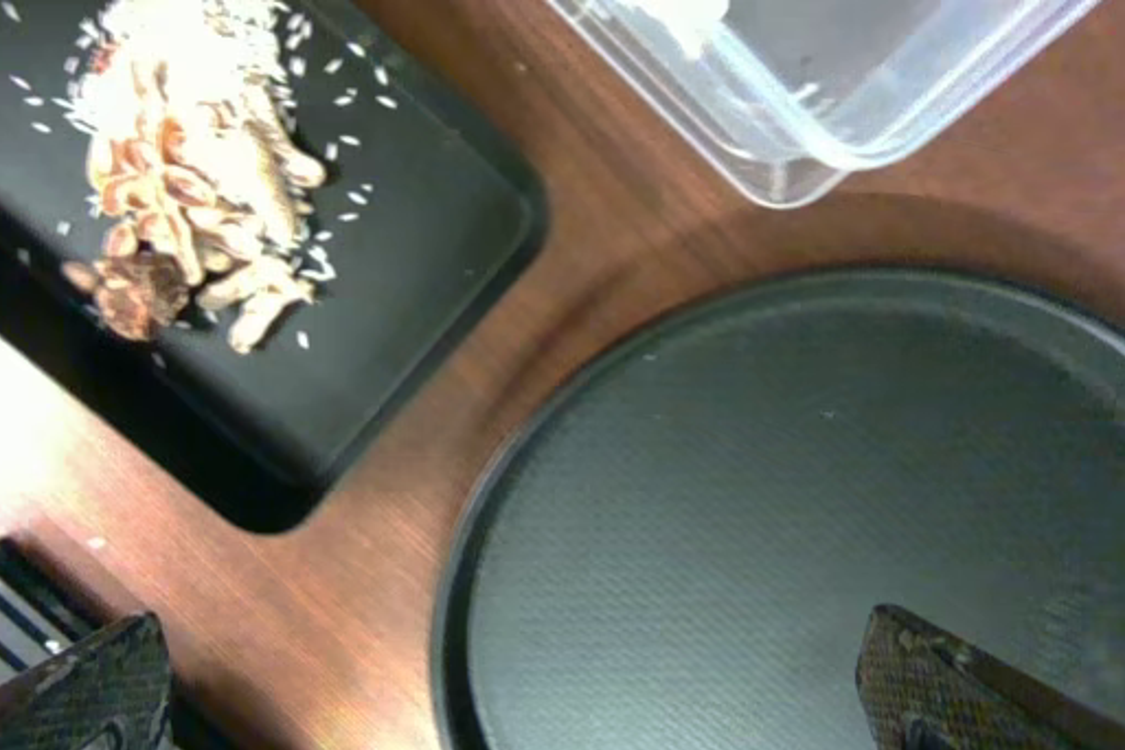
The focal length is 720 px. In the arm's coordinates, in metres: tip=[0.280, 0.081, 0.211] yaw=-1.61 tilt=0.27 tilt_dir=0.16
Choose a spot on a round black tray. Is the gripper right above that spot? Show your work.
Round black tray: pixel (862, 439)
Where the gripper would land: (547, 387)
Error right in the picture ~ 0.137 m
Error up in the picture ~ -0.022 m
Picture right, in the arm's axes = (cos(yaw), sin(yaw)) = (cos(-1.61), sin(-1.61)) = (-0.039, -0.999)
Picture up, in the arm's axes = (-sin(yaw), cos(yaw)) = (0.999, -0.039)
Move = error right * picture right + error up * picture up = 0.137 * (-0.039, -0.999) + (-0.022) * (0.999, -0.039) = (-0.027, -0.136) m
Target = tip + move = (0.280, 0.081) + (-0.027, -0.136) = (0.253, -0.055) m
Distance to move = sqrt((-0.027)**2 + (-0.136)**2) = 0.139 m
Lined up (within 0.02 m)? 0.139 >= 0.02, so no
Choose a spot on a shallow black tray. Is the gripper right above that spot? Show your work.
Shallow black tray: pixel (288, 406)
Where the gripper would land: (547, 387)
Error right in the picture ~ -0.116 m
Error up in the picture ~ -0.015 m
Picture right, in the arm's axes = (cos(yaw), sin(yaw)) = (cos(-1.61), sin(-1.61)) = (-0.039, -0.999)
Picture up, in the arm's axes = (-sin(yaw), cos(yaw)) = (0.999, -0.039)
Move = error right * picture right + error up * picture up = -0.116 * (-0.039, -0.999) + (-0.015) * (0.999, -0.039) = (-0.010, 0.116) m
Target = tip + move = (0.280, 0.081) + (-0.010, 0.116) = (0.270, 0.197) m
Distance to move = sqrt((-0.010)**2 + 0.116**2) = 0.116 m
Lined up (within 0.02 m)? 0.116 >= 0.02, so no
